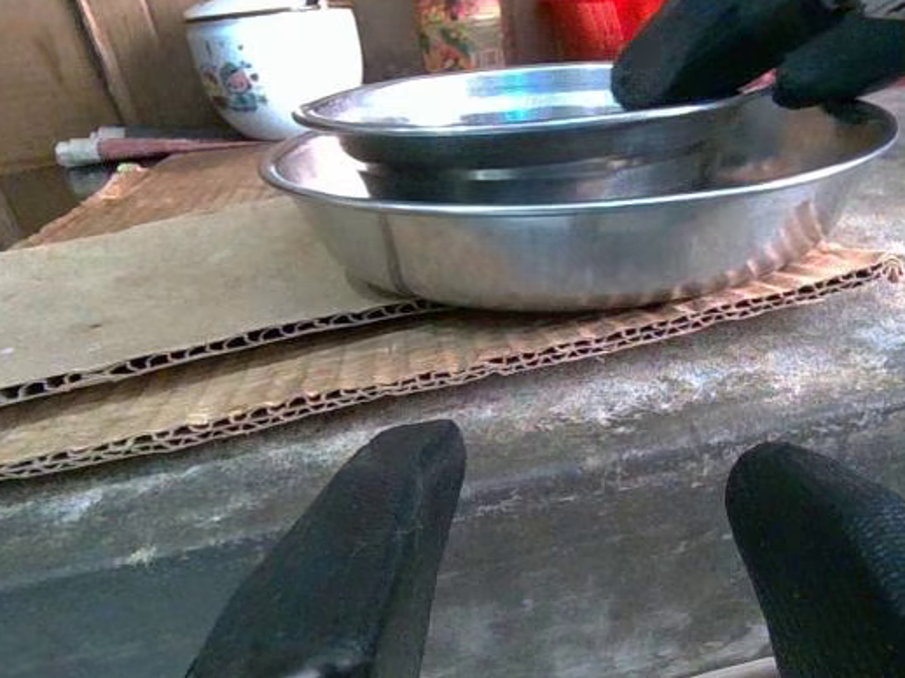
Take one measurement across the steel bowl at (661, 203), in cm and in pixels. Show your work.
Real size ~ 12.9 cm
Opposite edges: (318, 233), (851, 188)
Apparent size = sqrt((851 - 318)**2 + (233 - 188)**2) = 535 px
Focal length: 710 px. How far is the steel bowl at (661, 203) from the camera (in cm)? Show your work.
Depth = focal length * real size / apparent size = 710 * 12.9 / 535 = 17.1 cm
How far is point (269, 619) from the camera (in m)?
0.06
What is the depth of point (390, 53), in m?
0.60
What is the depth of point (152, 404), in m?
0.17
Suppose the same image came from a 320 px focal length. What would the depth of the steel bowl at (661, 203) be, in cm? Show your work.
Depth = focal length * real size / apparent size = 320 * 12.9 / 535 = 7.7 cm
